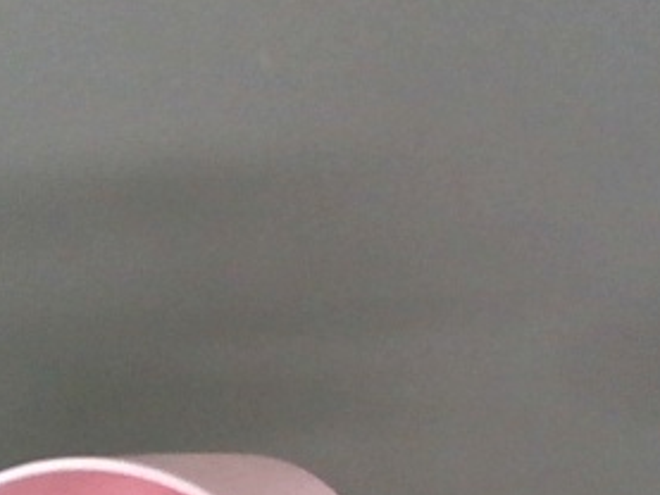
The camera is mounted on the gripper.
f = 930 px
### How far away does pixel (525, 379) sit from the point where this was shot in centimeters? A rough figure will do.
approx. 41 cm

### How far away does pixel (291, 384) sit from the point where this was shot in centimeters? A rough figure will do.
approx. 42 cm

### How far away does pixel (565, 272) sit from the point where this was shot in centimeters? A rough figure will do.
approx. 39 cm

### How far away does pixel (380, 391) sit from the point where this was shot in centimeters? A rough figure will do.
approx. 42 cm

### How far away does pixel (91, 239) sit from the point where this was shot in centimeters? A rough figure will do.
approx. 41 cm

